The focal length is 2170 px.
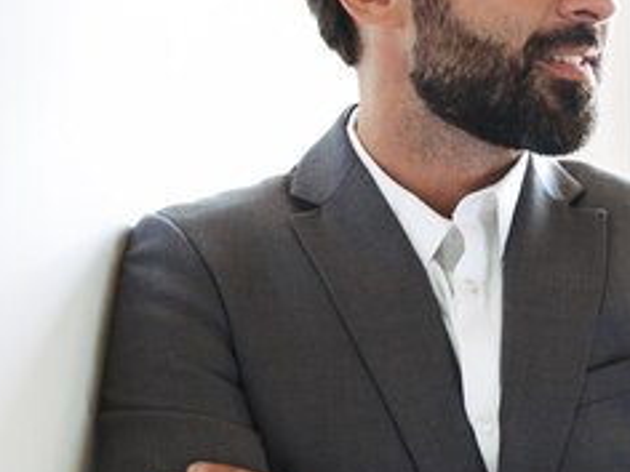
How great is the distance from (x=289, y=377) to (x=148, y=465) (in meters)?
0.16

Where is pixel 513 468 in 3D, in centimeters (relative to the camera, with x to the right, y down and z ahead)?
(17, 19, 180)

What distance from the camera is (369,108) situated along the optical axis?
1994 mm

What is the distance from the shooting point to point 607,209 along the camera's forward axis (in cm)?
198

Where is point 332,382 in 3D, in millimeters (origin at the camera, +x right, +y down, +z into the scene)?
(15, 123, 1822)

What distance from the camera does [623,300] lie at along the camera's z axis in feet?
6.19

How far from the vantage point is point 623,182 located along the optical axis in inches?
80.0

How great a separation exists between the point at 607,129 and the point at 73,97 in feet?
4.71

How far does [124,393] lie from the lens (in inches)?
70.2

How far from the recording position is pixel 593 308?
1.87 m

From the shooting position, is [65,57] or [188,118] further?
[188,118]

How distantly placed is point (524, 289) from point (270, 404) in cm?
25

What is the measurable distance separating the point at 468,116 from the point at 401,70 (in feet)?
0.32

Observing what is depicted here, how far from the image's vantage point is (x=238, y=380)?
71.7 inches

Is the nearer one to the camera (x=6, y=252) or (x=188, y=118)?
(x=6, y=252)

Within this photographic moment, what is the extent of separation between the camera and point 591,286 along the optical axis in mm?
1889

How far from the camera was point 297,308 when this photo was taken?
1.85 meters

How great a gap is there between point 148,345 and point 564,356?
352 mm

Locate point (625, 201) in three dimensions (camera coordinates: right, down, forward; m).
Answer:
(0.29, -0.03, 2.00)

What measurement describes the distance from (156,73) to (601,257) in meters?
0.43
